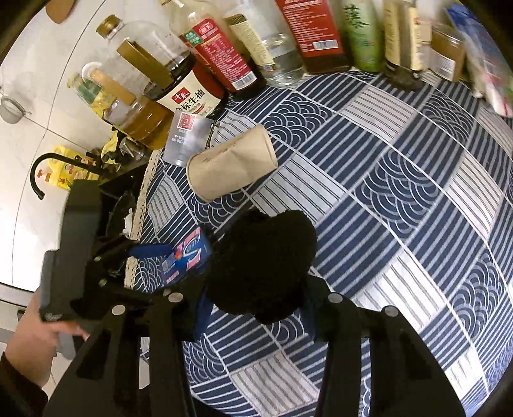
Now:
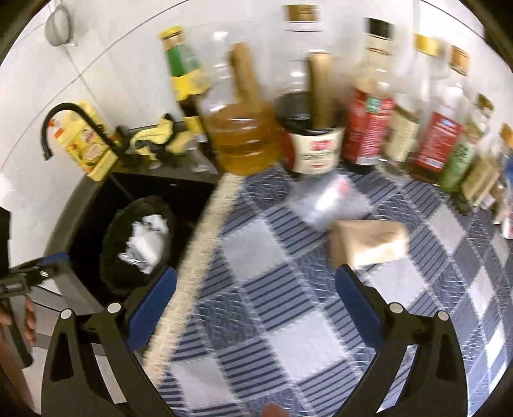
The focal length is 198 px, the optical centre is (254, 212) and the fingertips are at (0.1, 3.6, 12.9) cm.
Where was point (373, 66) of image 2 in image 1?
[174, 11]
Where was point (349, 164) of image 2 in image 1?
[238, 94]
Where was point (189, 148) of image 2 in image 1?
[122, 146]
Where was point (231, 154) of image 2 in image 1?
[141, 137]
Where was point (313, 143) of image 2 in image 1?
[174, 98]
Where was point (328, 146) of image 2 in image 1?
[185, 93]
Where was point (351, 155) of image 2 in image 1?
[228, 86]
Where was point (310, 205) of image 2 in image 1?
[171, 152]
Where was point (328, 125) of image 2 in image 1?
[173, 78]
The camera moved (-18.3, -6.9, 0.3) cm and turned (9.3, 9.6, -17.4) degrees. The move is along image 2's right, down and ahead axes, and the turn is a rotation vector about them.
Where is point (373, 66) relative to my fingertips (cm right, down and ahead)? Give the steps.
In image 1: (174, 11)
Lens distortion: too large to triangulate
Depth by eye ~ 14.9 cm
Right of the camera ~ 13.8 cm
Down from the camera ~ -17.0 cm
From the fingertips = (right, down, depth) - fingertips = (13.8, -17.0, 14.9) - (0.1, 3.6, 12.9) = (13.7, -20.6, 2.0) cm
Between the fingers? no
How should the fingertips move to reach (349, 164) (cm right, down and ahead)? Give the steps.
In image 1: (238, 94)
Lens distortion: too large to triangulate
Depth by eye ~ 29.2 cm
Right of the camera ~ 15.7 cm
Down from the camera ~ -7.9 cm
From the fingertips = (right, down, depth) - fingertips = (15.7, -7.9, 29.2) - (0.1, 3.6, 12.9) = (15.6, -11.5, 16.3) cm
Between the fingers? no
